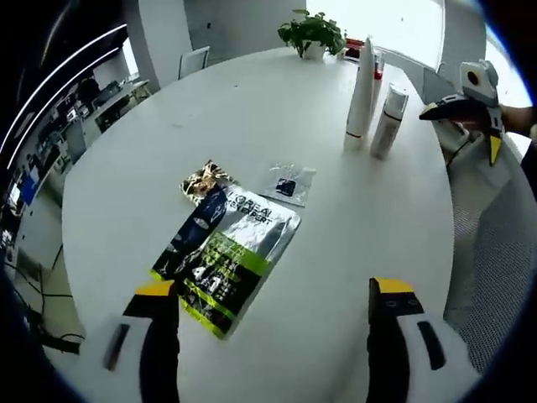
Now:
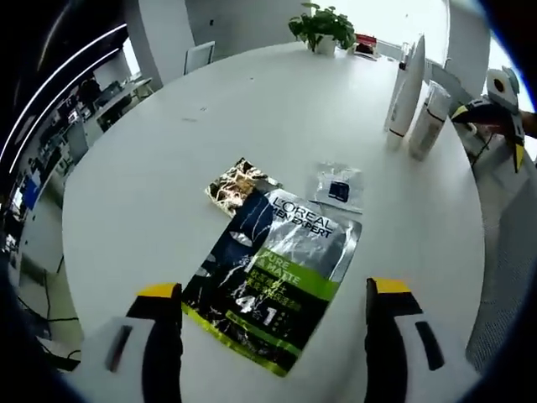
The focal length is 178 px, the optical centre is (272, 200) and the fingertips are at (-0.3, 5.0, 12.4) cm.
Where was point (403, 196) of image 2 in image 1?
[352, 193]
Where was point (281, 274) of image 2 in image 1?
[227, 252]
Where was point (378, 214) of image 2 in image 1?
[321, 207]
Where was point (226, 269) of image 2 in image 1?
[189, 247]
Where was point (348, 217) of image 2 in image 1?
[290, 209]
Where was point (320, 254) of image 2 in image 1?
[261, 238]
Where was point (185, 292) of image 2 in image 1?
[157, 263]
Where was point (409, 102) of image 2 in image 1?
[362, 104]
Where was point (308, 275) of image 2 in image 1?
[248, 254]
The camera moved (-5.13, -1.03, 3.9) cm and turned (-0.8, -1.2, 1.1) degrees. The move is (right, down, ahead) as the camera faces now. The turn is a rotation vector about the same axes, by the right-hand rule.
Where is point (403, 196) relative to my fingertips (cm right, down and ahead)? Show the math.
Match in image 1: (352, 193)
Lens distortion: too large to triangulate
Depth: about 17.5 cm
Right of the camera: about 16.1 cm
Down from the camera: about -0.5 cm
Offset = (right, down, depth) - fingertips = (16.1, -0.5, 17.5) - (-0.3, 5.0, 12.4) = (16.4, -5.5, 5.1) cm
Is that point where the fingertips would close? no
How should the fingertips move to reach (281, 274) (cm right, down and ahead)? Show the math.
Match in image 1: (227, 252)
Lens distortion: too large to triangulate
Depth: about 14.2 cm
Right of the camera: about 0.8 cm
Down from the camera: about 6.3 cm
Offset = (right, down, depth) - fingertips = (0.8, 6.3, 14.2) - (-0.3, 5.0, 12.4) = (1.1, 1.3, 1.8) cm
Is that point where the fingertips would close? no
